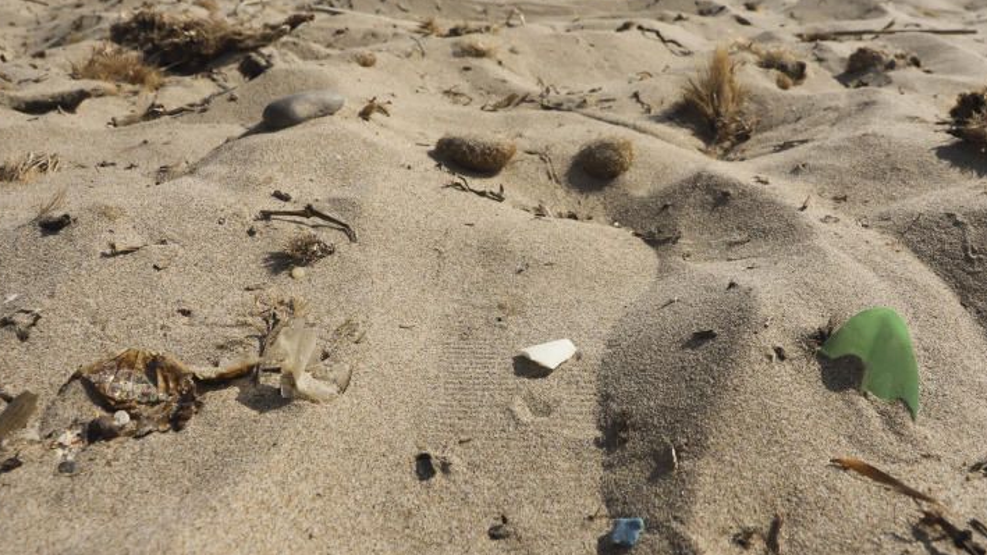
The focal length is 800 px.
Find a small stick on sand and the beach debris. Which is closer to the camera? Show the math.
Small stick on sand: pixel (886, 32), depth ≈ 177.8 cm
Beach debris: pixel (194, 38), depth ≈ 143.5 cm
Depths: 143.5 < 177.8
Closer: beach debris
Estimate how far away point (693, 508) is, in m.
0.675
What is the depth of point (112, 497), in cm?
67.5
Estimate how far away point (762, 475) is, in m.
0.690
